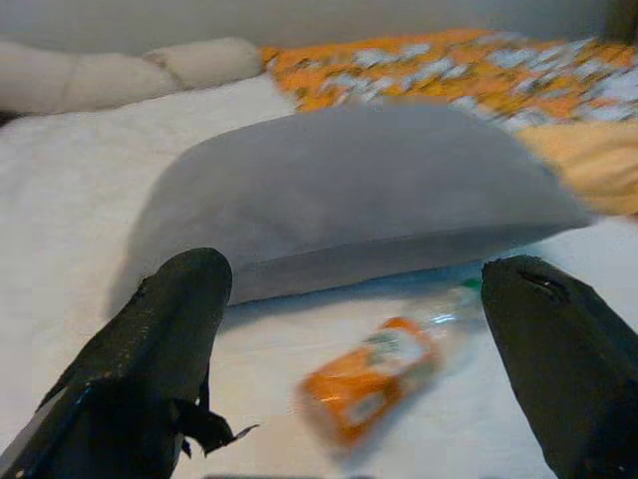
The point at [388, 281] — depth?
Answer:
Around 389 millimeters.
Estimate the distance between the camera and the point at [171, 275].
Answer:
Around 83 millimeters.
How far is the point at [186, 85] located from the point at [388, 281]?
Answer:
Around 868 millimeters.
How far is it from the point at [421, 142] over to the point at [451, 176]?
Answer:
Around 46 millimeters.
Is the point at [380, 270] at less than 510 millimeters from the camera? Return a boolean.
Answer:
True
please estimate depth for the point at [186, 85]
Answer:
Around 1023 millimeters.
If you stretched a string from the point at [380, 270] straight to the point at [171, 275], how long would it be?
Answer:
Around 294 millimeters.
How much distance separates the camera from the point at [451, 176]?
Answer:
Around 345 millimeters.
